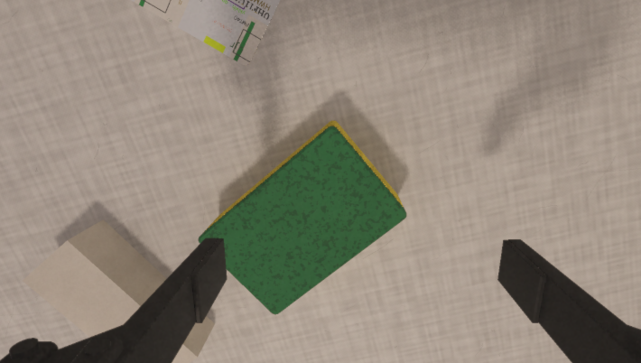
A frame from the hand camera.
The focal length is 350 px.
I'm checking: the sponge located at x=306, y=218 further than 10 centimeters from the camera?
yes

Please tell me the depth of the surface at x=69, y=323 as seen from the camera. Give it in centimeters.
24 centimeters

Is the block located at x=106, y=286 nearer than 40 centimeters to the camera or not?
yes

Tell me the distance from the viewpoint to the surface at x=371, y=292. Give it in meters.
0.22 meters

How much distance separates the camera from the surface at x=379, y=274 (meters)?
0.21 meters

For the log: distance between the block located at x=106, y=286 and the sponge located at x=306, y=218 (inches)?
5 inches

